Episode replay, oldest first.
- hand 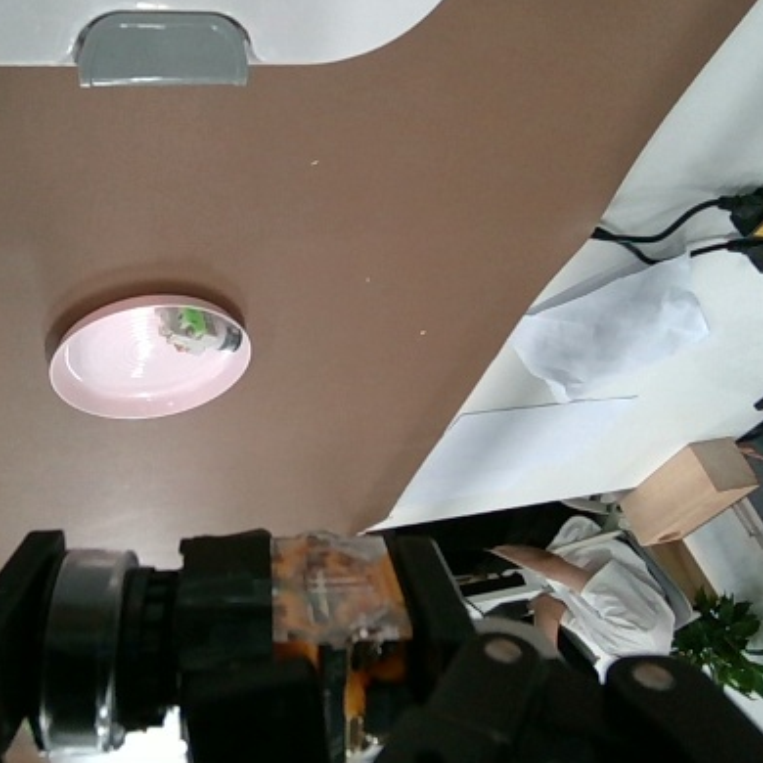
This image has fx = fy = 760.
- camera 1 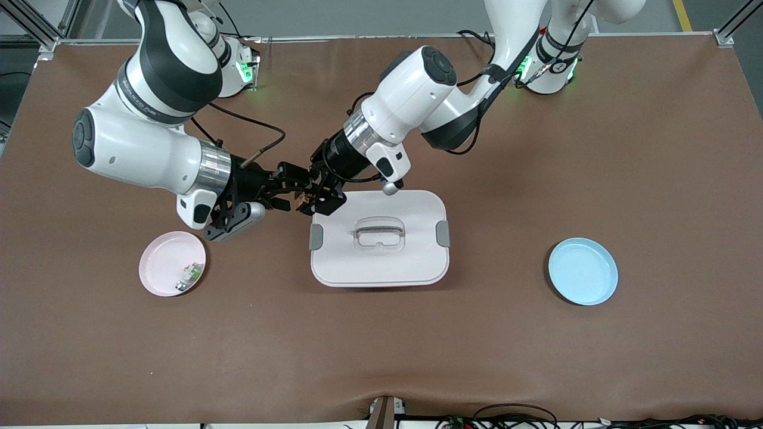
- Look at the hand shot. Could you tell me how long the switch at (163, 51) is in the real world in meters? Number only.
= 0.061
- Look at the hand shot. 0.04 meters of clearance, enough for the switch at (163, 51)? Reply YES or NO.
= YES.
